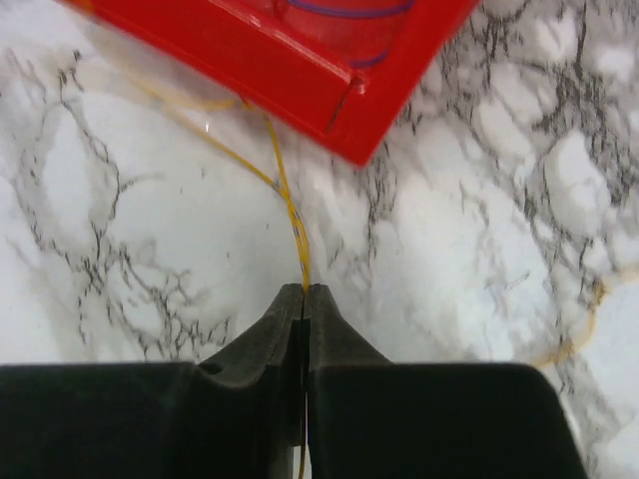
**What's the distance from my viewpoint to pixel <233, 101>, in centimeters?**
The camera is 15.0 cm from pixel <233, 101>.

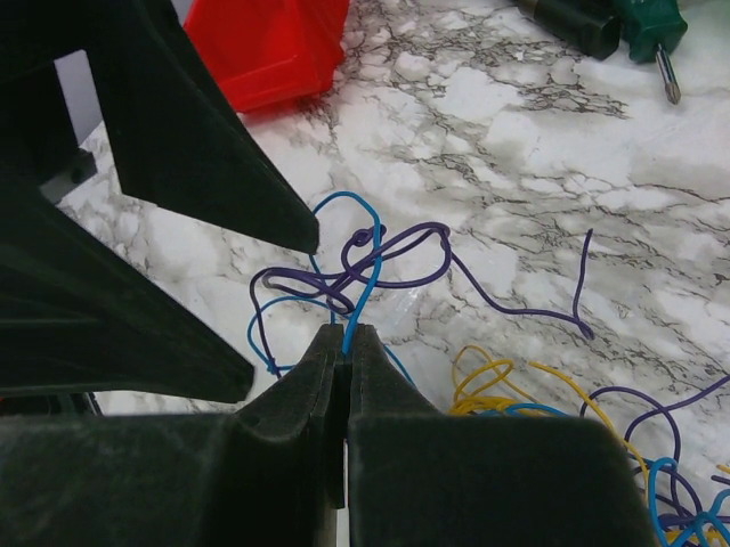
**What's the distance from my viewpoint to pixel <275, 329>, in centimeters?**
The camera is 30.5 cm from pixel <275, 329>.

